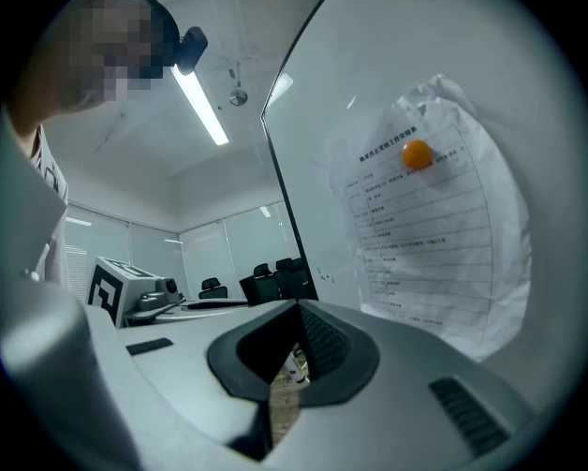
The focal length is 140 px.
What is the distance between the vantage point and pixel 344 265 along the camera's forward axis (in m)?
0.232

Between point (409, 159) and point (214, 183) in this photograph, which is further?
point (214, 183)

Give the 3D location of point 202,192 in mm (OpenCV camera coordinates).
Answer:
(-2065, -965, 2804)

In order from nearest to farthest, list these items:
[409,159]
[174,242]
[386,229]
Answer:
[409,159] < [386,229] < [174,242]

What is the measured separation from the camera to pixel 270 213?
2838mm

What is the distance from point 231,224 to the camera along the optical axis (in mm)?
2813

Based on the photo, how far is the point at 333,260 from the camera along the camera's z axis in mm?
254

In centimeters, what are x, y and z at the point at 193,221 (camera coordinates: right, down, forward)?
(-224.7, -30.5, 277.1)

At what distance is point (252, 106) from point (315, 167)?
8.150 ft

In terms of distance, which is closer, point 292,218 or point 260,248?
point 292,218

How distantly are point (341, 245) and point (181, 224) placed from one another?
3.678 m

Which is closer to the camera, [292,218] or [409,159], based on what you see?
[409,159]

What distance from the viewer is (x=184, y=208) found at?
277.5 cm

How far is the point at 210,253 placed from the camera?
275.0cm

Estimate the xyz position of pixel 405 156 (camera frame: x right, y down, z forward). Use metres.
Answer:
(0.116, -0.081, 0.112)

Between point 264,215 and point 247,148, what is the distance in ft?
5.063

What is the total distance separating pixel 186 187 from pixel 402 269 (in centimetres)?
395.7

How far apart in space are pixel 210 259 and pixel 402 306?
3.250m

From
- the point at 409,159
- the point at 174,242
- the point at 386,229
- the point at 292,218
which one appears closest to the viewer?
the point at 409,159

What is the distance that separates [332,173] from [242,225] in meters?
2.851

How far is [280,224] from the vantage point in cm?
282.1

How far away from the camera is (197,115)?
152.0 centimetres

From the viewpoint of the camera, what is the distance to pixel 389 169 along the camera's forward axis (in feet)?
0.438
